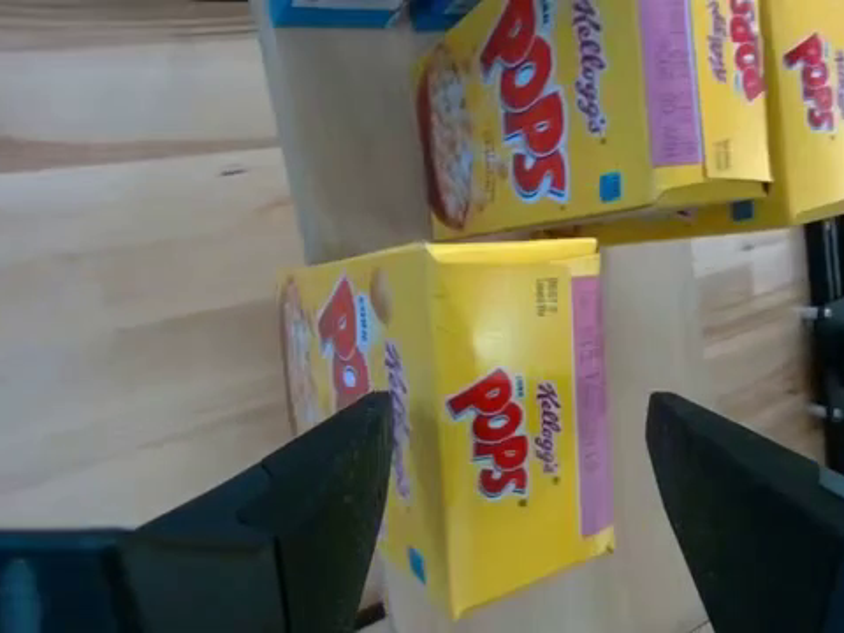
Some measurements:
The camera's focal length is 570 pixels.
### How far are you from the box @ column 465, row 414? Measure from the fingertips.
0.5 inches

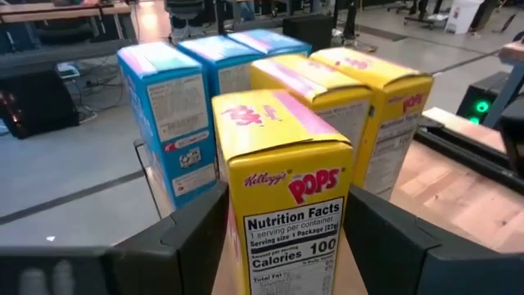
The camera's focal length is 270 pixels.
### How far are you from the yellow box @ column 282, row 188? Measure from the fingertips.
0.9 inches

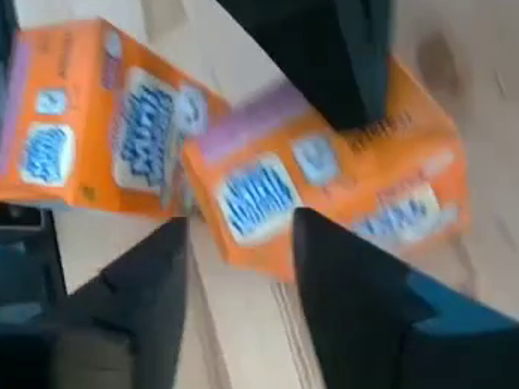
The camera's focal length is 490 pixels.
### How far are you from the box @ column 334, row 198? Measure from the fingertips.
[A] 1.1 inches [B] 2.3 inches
A

